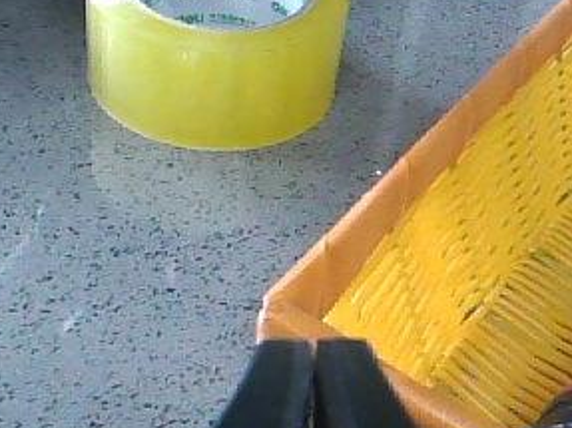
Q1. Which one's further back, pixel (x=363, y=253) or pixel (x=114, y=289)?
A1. Pixel (x=114, y=289) sits farther back.

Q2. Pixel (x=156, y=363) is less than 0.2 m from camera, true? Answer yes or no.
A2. No

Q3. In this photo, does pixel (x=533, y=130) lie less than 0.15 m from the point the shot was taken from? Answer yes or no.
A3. No

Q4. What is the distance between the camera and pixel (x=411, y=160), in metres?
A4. Looks like 0.280 m.

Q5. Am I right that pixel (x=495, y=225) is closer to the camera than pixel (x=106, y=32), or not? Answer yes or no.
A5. Yes

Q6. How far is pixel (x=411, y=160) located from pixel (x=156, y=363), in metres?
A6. 0.107 m or so.

